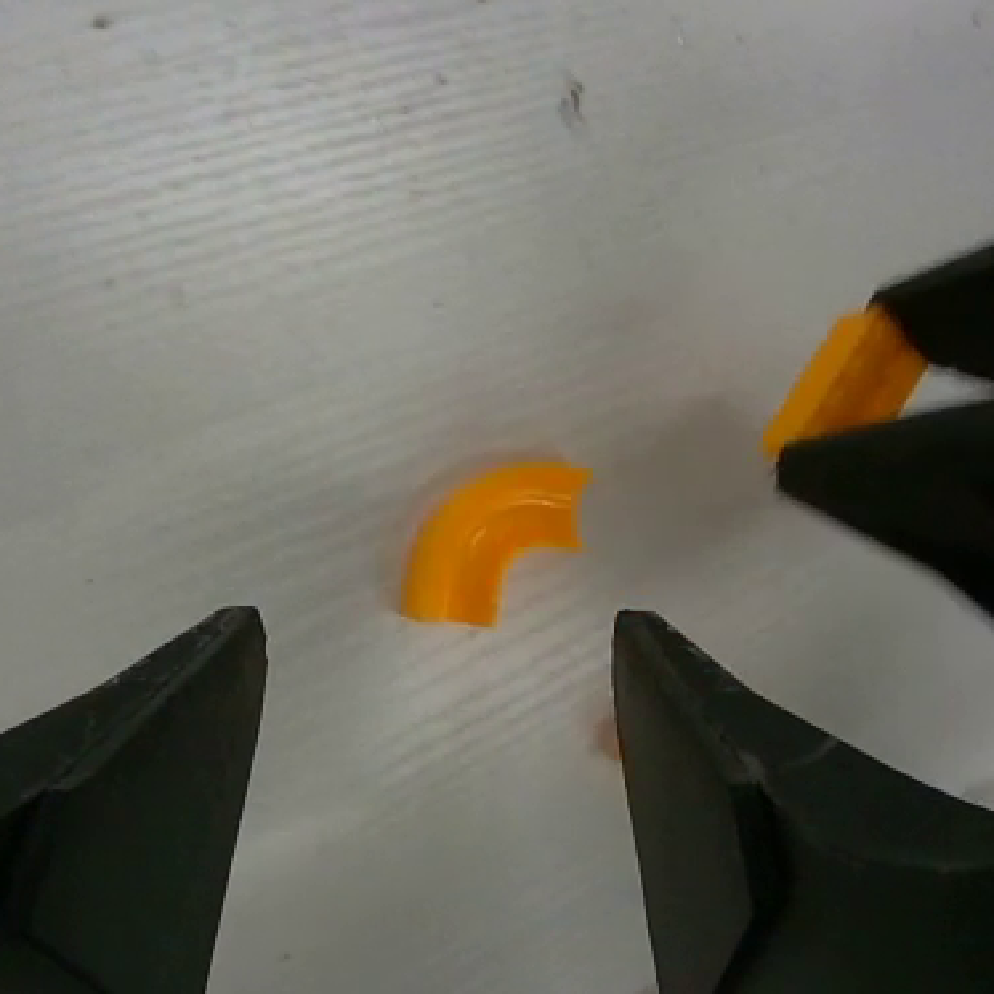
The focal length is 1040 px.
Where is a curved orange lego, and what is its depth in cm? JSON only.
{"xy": [506, 511], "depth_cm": 19.6}
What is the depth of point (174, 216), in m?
0.18
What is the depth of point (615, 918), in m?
0.21
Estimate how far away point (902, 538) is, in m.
0.16
